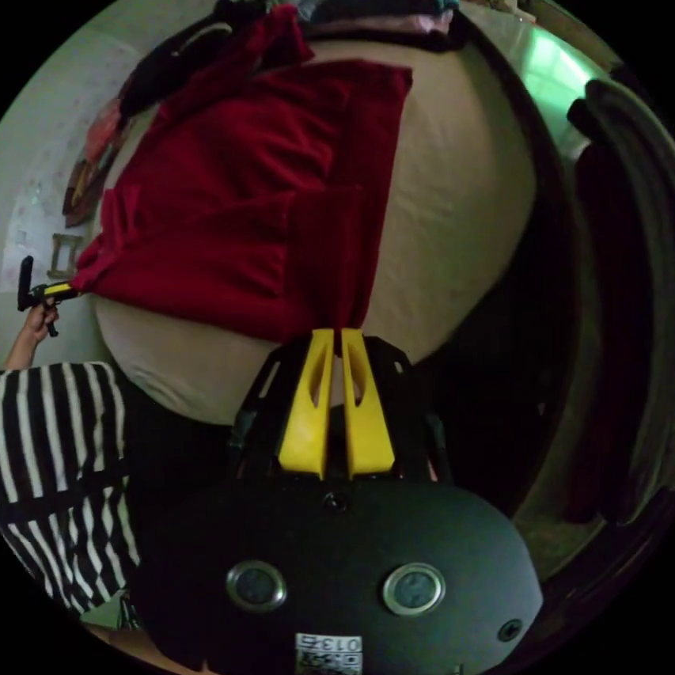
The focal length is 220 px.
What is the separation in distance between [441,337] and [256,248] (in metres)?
0.20

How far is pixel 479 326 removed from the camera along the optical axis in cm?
17.6

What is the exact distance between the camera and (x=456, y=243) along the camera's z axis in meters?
0.17

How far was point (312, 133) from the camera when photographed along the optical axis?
0.17m

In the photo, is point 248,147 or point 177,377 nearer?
point 248,147

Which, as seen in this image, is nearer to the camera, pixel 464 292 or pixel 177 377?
pixel 464 292

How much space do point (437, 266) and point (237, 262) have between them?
0.20 metres

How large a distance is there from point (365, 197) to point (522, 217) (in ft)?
0.51

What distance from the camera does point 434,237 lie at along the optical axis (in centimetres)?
17.3

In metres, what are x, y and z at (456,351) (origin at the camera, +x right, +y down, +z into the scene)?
(0.106, 0.013, 0.183)

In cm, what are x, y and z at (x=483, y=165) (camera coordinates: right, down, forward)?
(14.4, -16.8, 15.3)

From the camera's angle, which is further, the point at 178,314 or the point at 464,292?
the point at 178,314

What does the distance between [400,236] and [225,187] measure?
0.20 m

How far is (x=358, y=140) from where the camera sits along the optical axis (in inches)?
6.56

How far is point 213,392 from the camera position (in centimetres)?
25.8

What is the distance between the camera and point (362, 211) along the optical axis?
0.590 ft

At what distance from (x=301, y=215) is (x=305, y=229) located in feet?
0.05

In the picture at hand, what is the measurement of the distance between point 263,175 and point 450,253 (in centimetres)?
19.9

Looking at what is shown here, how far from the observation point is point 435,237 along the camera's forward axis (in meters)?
0.17

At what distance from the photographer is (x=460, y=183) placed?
161 millimetres

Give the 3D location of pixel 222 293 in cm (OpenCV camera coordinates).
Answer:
(-12.6, -4.7, 22.4)
